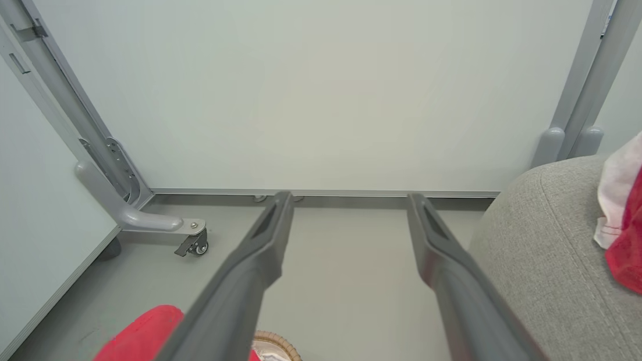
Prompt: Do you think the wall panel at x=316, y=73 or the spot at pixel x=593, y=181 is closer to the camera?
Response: the spot at pixel x=593, y=181

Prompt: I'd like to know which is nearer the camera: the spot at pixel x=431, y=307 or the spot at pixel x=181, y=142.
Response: the spot at pixel x=431, y=307

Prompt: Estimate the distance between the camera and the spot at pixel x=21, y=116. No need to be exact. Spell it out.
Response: fifty centimetres

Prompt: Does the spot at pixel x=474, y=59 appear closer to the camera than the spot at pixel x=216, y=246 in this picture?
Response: yes

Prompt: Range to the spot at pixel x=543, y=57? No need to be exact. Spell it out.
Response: forty-two centimetres

